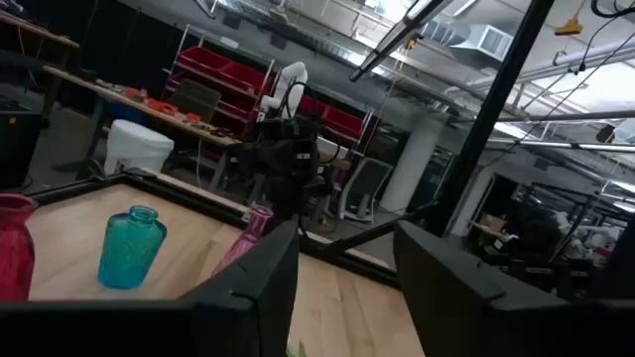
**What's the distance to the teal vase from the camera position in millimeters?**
Approximately 392 mm.

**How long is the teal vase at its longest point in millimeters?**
Approximately 106 mm.

